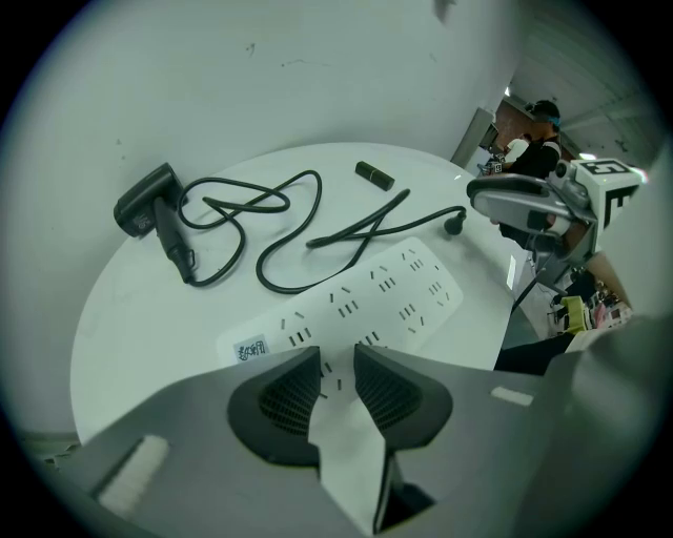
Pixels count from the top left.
Pixel x=314, y=283 and the white power strip at x=389, y=289: distance?
7.2 cm
the white power strip at x=389, y=289 further than 6 cm from cam
yep
Is it more than 10 cm from the camera to pixel x=416, y=286?
yep
From the camera, how far is pixel x=314, y=283?
15.6 cm
For pixel x=406, y=156 and pixel x=288, y=278, whose distance to the camera is larger?
pixel x=406, y=156
How far is it from pixel x=406, y=156 over to pixel x=362, y=235?
34.1 cm
how much further is pixel x=334, y=140 than pixel x=322, y=342 from the cam
23.0 cm
